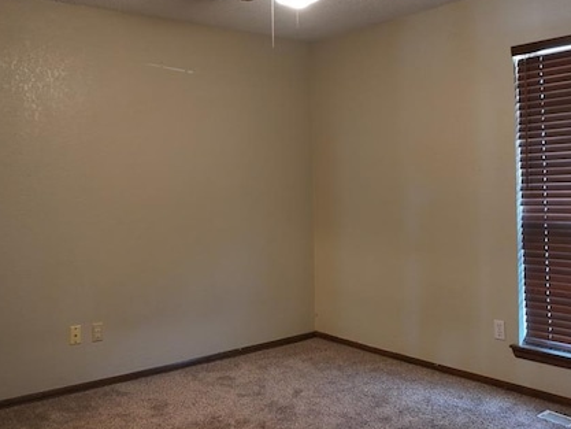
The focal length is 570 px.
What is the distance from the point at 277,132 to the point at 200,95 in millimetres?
775

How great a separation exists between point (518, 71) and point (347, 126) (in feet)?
4.65

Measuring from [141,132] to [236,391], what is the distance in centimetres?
181

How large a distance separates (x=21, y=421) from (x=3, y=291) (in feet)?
2.42

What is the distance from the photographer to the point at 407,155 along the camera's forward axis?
4.18 meters

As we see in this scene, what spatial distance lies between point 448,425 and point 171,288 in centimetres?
197

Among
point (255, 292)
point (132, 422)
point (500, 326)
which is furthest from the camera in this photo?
point (255, 292)

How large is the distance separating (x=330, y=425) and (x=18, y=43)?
2.84 m

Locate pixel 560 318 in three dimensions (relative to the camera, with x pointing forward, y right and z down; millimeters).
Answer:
(3443, 1576, 591)

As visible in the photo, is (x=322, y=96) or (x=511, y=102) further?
(x=322, y=96)

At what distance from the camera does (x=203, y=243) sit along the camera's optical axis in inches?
166

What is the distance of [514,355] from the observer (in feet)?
11.9

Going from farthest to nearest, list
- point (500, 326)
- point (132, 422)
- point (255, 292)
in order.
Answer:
1. point (255, 292)
2. point (500, 326)
3. point (132, 422)

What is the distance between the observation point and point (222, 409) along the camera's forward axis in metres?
3.33

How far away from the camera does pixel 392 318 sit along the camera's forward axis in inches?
171

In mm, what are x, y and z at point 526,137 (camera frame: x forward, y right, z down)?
(3518, 1446, -467)

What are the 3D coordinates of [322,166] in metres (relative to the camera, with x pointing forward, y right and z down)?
(4.82, 0.31, -0.41)

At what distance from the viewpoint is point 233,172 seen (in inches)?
172

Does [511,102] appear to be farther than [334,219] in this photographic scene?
No

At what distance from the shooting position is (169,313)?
159 inches

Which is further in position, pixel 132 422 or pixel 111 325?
pixel 111 325

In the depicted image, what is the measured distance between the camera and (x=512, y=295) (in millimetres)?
3631

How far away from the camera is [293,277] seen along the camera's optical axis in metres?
4.79
